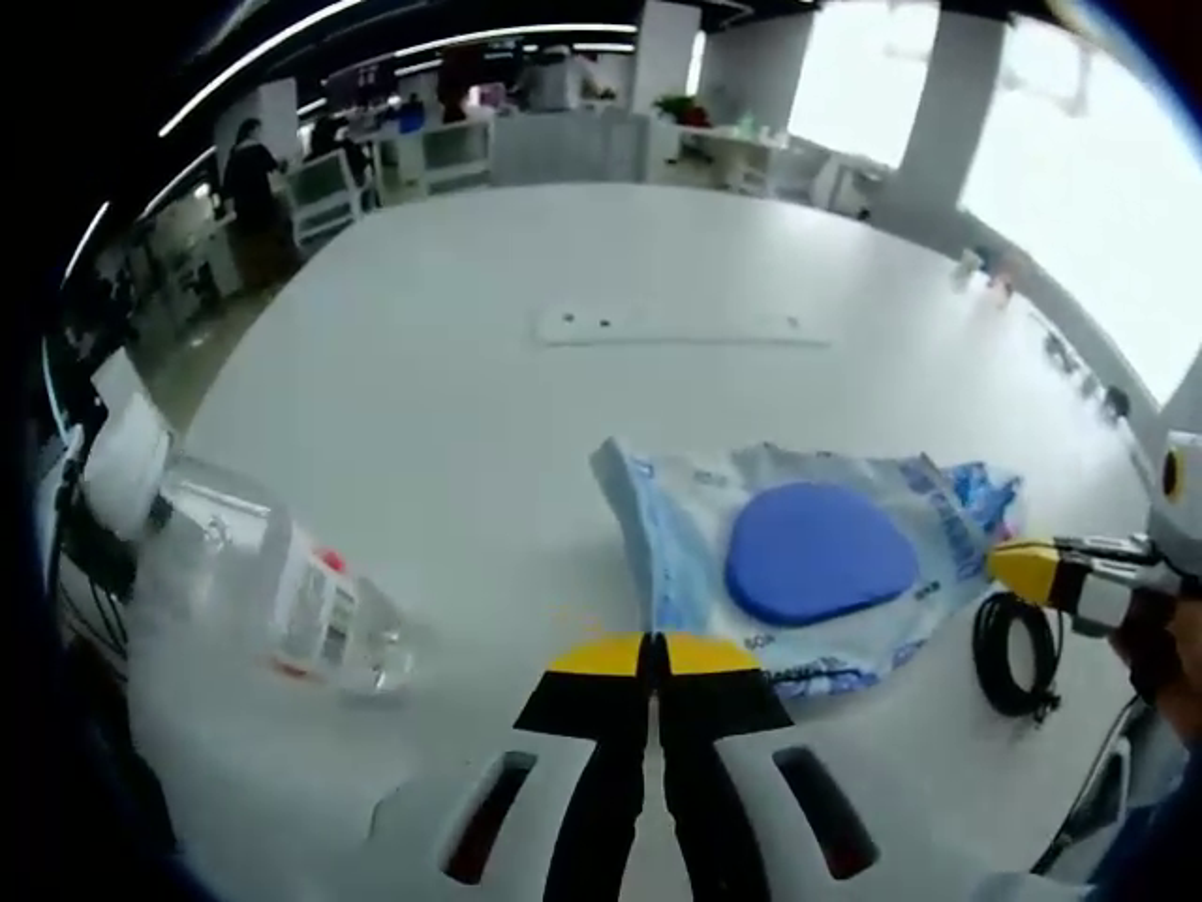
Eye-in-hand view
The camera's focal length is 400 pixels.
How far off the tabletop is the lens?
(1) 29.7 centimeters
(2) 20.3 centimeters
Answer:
2
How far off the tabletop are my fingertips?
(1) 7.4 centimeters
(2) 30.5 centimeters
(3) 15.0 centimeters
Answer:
1
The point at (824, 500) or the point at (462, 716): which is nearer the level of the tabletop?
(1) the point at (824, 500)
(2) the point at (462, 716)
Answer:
2
